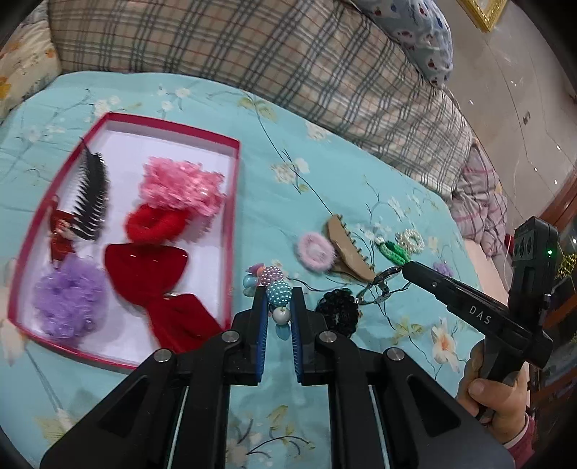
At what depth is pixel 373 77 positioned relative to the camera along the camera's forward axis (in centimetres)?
37.9

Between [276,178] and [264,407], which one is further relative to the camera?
[276,178]

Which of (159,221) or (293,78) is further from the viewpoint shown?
(293,78)

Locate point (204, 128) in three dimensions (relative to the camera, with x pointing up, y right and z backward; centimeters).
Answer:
(16.2, -11.0, -29.2)

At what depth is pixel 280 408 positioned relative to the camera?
0.161 m

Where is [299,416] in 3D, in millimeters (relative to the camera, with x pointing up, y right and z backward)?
(-170, 20, -161)

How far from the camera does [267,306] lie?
4.41 inches

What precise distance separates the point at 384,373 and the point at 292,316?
51 mm

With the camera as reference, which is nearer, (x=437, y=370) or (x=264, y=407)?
(x=264, y=407)

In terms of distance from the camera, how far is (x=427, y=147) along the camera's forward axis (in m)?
0.549

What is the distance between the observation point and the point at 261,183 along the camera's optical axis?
1.030 feet

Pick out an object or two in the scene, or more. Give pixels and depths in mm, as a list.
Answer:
- red tray (231, 187): 262 mm

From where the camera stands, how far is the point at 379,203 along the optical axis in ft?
1.328

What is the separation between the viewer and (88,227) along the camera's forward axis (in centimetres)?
15.4

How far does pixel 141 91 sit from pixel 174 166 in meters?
0.219

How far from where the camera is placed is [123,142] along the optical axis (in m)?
0.229

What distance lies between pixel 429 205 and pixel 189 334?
643 mm

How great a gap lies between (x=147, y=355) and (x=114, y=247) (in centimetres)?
9.7
